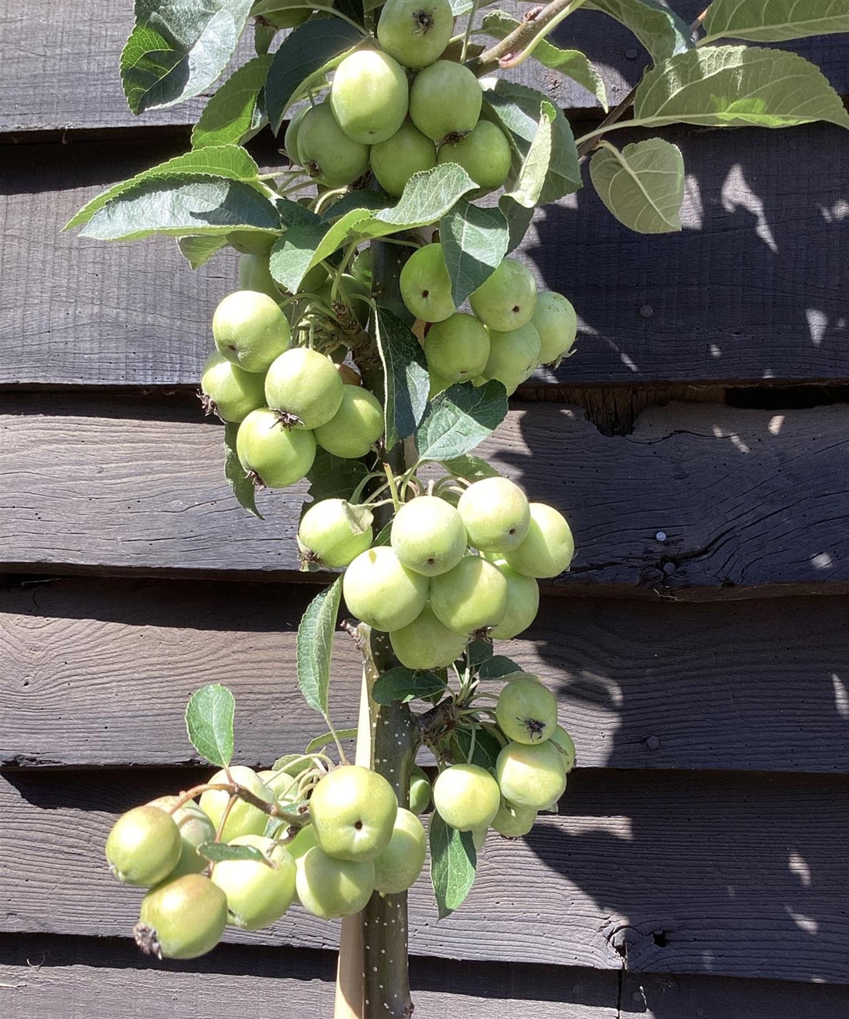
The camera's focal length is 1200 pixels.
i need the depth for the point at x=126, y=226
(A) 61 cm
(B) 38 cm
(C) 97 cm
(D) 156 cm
A
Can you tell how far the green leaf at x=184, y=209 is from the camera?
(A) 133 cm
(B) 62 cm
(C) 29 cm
B
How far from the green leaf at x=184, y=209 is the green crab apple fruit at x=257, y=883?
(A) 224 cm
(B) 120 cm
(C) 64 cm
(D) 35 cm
D
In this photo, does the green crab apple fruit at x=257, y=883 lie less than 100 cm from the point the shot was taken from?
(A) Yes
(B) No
A
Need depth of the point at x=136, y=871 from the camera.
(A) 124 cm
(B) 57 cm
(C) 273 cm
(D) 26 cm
B
